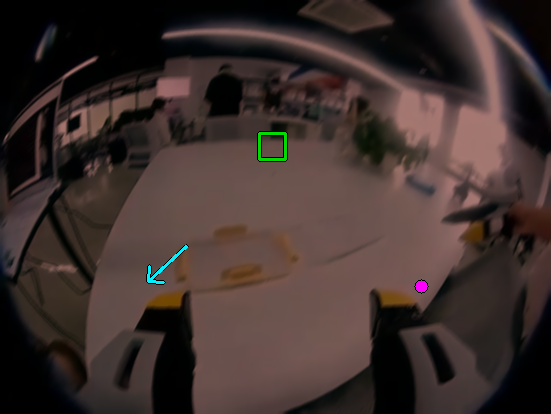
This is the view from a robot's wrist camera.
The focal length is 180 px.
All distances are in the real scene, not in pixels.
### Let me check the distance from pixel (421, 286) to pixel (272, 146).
96.6 centimeters

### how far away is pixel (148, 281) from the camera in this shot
22.3 centimeters

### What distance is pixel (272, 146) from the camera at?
101.0 centimeters

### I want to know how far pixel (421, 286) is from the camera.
25.2 centimeters

